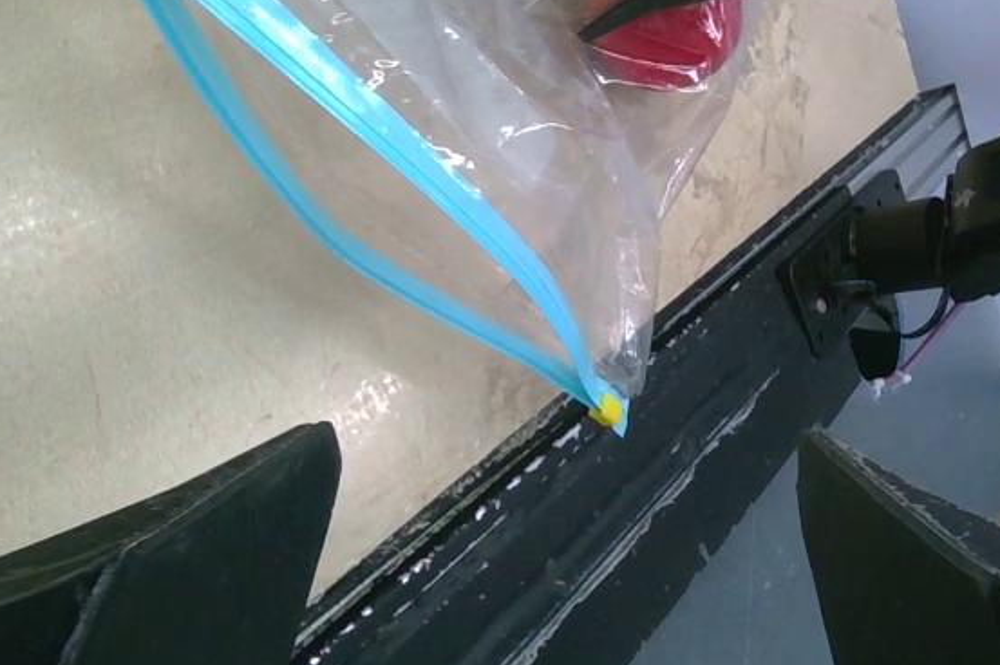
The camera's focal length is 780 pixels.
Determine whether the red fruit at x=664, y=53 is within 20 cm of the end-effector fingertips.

No

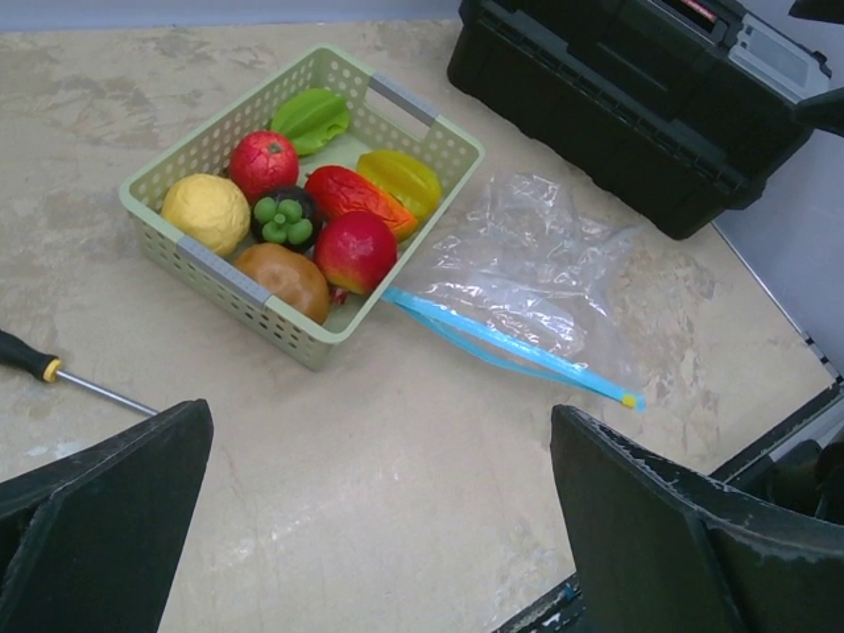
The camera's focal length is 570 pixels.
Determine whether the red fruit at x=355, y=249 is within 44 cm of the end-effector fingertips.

Yes

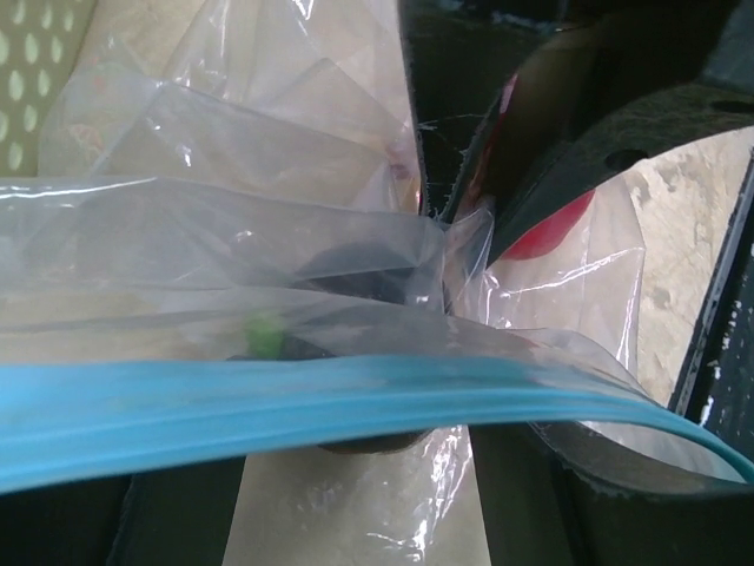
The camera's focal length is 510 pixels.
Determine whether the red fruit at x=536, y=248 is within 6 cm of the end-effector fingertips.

No

